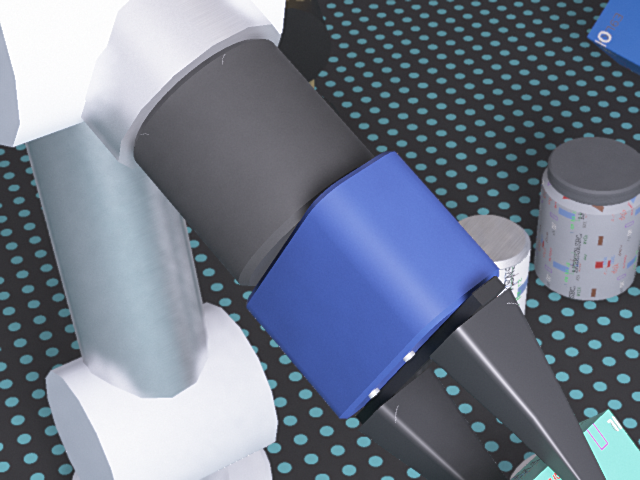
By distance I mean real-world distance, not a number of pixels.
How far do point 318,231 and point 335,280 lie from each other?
0.067 feet

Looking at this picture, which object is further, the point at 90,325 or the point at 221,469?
the point at 221,469

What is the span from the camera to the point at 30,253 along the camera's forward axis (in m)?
1.24

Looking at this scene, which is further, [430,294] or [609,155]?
[609,155]

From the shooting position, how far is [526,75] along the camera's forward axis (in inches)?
57.13

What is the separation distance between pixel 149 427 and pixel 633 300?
482 mm

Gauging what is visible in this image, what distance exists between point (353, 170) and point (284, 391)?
596 mm

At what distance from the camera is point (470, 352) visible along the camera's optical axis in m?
0.49

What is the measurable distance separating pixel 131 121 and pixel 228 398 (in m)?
0.40

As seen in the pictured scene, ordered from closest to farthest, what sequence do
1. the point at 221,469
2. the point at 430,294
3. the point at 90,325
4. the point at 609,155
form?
the point at 430,294 < the point at 90,325 < the point at 221,469 < the point at 609,155

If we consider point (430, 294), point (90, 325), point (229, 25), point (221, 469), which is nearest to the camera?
point (430, 294)

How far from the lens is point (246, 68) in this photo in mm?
525

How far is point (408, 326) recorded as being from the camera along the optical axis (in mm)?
492

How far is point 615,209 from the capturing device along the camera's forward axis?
1.11 metres

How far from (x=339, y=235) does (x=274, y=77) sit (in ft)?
0.24

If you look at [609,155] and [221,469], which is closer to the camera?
[221,469]

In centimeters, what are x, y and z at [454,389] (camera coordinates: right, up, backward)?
(10.7, -11.9, -109.3)

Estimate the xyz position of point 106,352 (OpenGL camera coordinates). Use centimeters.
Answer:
(-13.5, -7.1, -86.7)

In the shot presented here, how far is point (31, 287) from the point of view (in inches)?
47.34

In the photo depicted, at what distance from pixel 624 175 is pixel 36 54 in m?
0.70

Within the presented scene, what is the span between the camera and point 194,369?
890 millimetres

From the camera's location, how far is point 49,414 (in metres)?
1.08

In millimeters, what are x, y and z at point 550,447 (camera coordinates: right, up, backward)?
(83, -74, -492)
